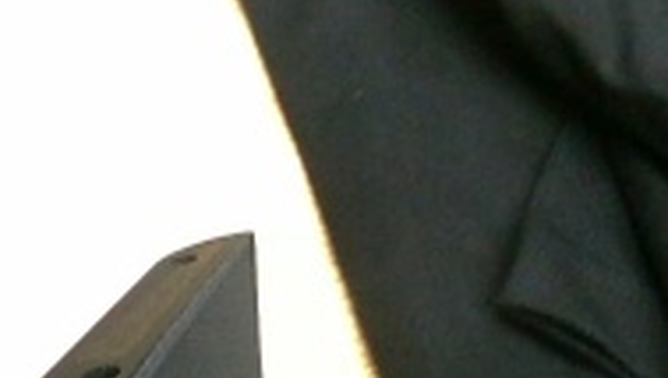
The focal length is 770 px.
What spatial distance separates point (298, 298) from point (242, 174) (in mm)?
28

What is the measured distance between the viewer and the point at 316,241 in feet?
0.48

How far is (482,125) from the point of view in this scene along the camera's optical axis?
16.7 cm

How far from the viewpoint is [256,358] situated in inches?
3.86

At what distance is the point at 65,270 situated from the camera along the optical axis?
0.436ft

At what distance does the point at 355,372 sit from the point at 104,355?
6.9cm

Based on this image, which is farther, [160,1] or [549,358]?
[160,1]

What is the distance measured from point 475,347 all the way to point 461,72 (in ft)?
0.22

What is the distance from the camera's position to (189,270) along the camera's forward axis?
0.09 meters

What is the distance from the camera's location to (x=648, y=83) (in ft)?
0.52

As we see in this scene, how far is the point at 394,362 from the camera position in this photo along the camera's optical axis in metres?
0.13

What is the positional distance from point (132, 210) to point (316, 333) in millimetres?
40

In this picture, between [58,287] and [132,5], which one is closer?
[58,287]

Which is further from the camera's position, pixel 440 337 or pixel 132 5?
pixel 132 5

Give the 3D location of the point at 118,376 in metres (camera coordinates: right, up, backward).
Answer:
(-0.018, -0.016, -0.068)

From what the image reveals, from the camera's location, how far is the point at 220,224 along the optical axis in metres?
0.14

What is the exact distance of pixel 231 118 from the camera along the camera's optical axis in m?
0.16

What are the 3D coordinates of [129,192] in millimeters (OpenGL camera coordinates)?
(-36, -1, -144)

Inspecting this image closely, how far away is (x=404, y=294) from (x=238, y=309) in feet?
0.18

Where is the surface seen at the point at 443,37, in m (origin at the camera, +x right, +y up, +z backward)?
(0.026, 0.035, -0.180)

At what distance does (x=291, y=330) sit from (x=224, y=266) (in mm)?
50
